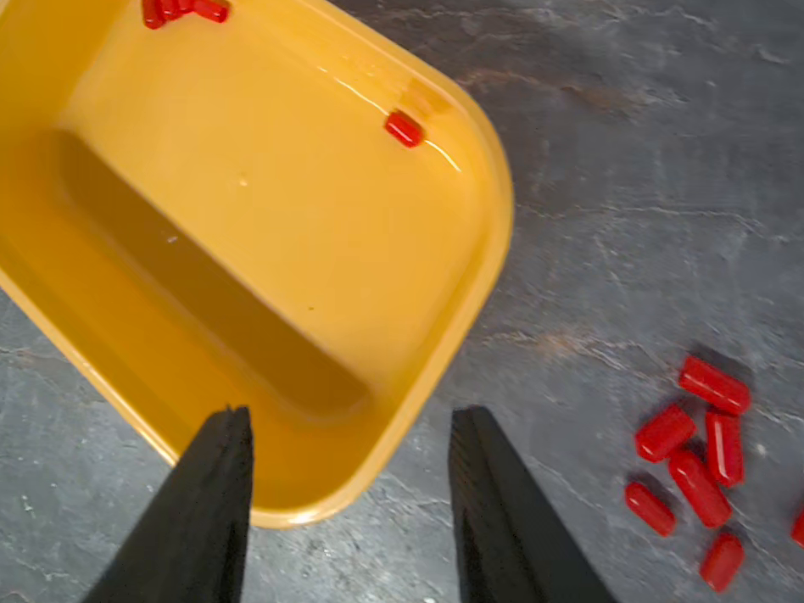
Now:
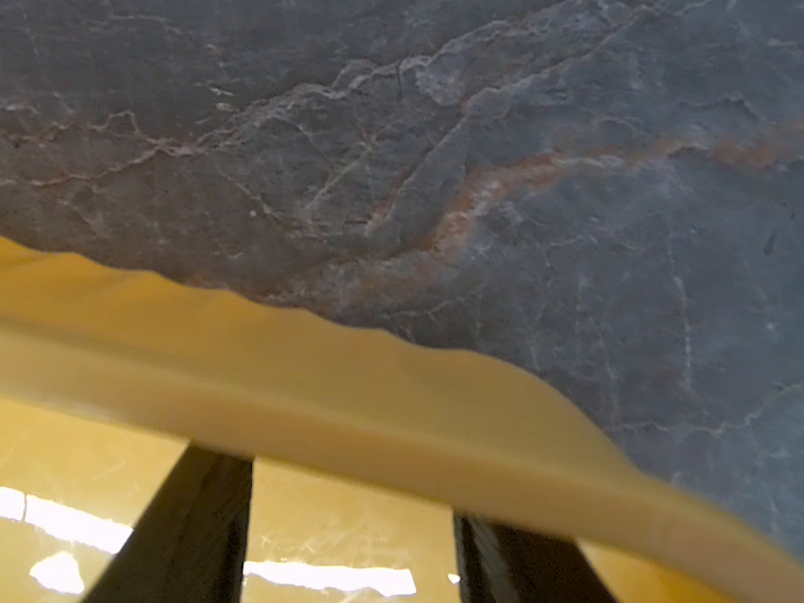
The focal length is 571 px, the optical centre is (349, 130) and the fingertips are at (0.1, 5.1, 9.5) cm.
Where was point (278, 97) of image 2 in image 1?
[403, 10]
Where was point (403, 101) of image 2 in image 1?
[453, 28]
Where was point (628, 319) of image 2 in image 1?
[519, 151]
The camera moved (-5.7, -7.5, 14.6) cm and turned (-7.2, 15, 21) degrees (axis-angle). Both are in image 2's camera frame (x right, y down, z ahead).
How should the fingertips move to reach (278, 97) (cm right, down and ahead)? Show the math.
In image 1: (403, 10)
Lens distortion: small, but non-square pixels can throw off triangulation
Depth ≈ 12.0 cm
Right of the camera = (x - centre x) * depth / focal length = (278 - 349) * 12.0 / 571 = -1.5 cm
Down from the camera = (y - centre y) * depth / focal length = (97 - 130) * 12.0 / 571 = -0.7 cm
From the fingertips = (right, down, depth) - fingertips = (-1.5, -0.7, 12.0) - (0.1, 5.1, 9.5) = (-1.6, -5.8, 2.5) cm
Would closing now pinch that exact spot? no
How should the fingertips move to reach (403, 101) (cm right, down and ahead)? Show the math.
In image 1: (453, 28)
Lens distortion: small
Without the rotation = (453, 28) rotated by (7.2, -15, -21) degrees = (248, -51)
Disparity in x = 248 - 403 = -155 px
Pixels from centre = 248 - 349 = -101 px
Depth = (focal length * move right - pixels from centre * move ahead) / disparity = (571 * (-5.7) - (-101) * 14.6) / (-155) = (-3254.7 - (-1474.6)) / (-155) = -1780.1 / (-155) = 11.5 cm
Right of the camera = (x - centre x) * depth / focal length = (403 - 349) * 11.5 / 571 = 1.1 cm
Down from the camera = (y - centre y) * depth / focal length = (101 - 130) * 11.5 / 571 = -0.6 cm
From the fingertips = (right, down, depth) - fingertips = (1.1, -0.6, 11.5) - (0.1, 5.1, 9.5) = (1.0, -5.7, 2.0) cm
Would closing now pinch that exact spot? no
